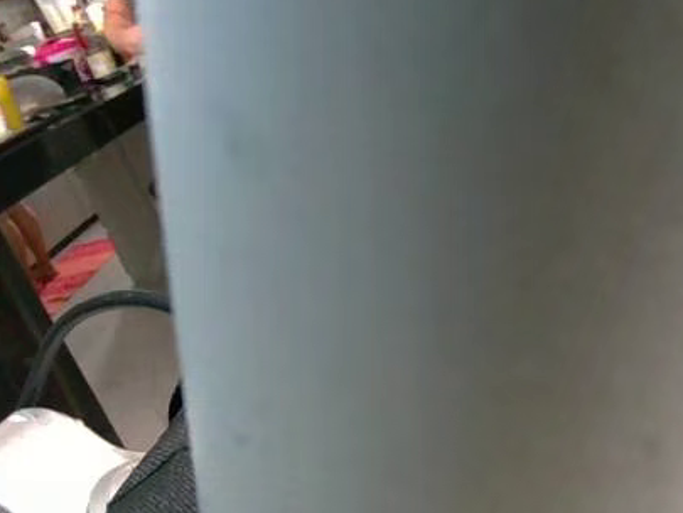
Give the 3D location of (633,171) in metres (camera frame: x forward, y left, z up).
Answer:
(0.041, -0.017, 0.005)

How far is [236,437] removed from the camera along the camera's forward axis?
0.054 metres

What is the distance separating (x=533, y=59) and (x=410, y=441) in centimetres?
2.7

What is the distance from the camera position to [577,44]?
0.126ft

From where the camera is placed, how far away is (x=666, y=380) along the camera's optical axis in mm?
47

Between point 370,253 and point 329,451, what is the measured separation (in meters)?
0.015

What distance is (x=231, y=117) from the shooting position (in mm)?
45

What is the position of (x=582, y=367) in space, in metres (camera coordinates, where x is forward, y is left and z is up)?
(0.045, -0.016, -0.007)

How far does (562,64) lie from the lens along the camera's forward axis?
3.9 centimetres

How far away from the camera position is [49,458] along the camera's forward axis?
0.258 m

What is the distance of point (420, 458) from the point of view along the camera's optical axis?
48 mm

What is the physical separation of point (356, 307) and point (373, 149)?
0.011 m

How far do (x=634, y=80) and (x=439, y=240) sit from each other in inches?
0.57

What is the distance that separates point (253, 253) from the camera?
0.048 metres

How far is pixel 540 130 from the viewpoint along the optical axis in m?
0.040

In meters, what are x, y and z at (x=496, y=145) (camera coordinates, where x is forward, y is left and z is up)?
(0.040, -0.009, 0.007)

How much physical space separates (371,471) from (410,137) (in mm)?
24
